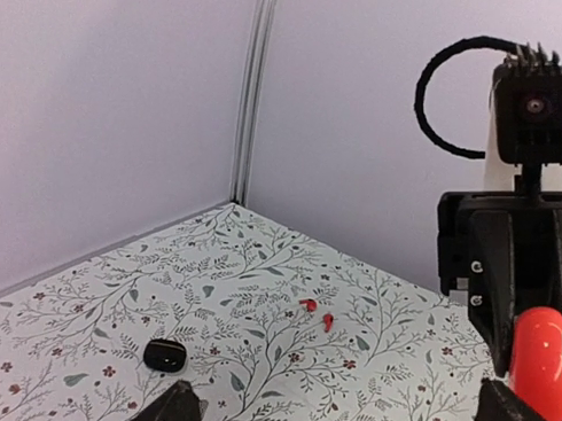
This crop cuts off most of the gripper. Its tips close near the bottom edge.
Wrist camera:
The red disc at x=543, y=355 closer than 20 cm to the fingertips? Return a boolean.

True

